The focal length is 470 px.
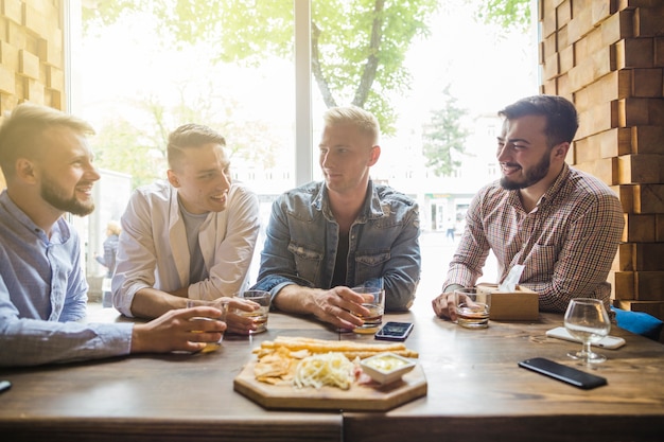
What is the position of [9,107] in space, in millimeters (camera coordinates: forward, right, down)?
(2293, -1560, -548)

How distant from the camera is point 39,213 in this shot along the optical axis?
1.59m

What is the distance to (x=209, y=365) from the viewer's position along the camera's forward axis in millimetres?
1192

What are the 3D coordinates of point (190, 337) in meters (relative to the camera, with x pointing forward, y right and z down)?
(1.29, -0.39, 0.32)

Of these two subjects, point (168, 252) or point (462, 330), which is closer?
point (462, 330)

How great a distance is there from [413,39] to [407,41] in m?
0.04

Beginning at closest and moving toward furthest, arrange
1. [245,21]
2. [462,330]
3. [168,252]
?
[462,330] < [168,252] < [245,21]

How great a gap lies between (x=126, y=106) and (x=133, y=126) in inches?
5.4

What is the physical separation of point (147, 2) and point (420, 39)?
1.73 metres

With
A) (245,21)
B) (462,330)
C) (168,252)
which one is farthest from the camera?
(245,21)

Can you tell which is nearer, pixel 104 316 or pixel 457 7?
pixel 104 316

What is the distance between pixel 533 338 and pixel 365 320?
19.8 inches

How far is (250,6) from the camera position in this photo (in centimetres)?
291

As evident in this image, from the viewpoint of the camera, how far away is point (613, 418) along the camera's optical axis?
910mm

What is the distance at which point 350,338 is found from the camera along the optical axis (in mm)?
1416

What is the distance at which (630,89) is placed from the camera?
220 cm

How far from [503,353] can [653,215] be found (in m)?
1.49

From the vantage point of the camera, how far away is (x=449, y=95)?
3.00 m

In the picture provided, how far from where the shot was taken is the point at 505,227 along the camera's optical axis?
86.3 inches

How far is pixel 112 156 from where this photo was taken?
304 cm

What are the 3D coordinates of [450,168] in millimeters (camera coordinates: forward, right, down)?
(3080, 767, -344)

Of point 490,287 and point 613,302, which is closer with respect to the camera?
point 490,287

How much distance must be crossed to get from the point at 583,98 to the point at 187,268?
7.16 feet
